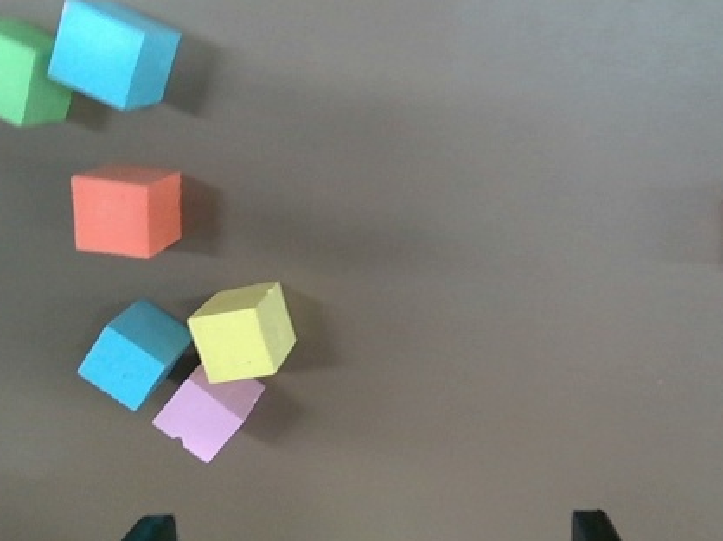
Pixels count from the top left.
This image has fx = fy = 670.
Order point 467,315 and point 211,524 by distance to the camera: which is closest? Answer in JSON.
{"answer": "point 467,315"}

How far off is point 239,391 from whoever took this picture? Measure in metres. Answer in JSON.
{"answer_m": 0.597}

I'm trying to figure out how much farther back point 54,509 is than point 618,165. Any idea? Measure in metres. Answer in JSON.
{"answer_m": 0.227}

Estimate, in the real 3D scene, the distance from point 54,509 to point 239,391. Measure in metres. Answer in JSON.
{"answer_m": 0.290}

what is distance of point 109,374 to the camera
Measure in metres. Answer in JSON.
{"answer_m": 0.581}

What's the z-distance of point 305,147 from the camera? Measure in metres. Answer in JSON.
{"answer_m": 0.547}

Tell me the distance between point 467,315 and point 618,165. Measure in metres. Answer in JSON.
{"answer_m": 0.173}

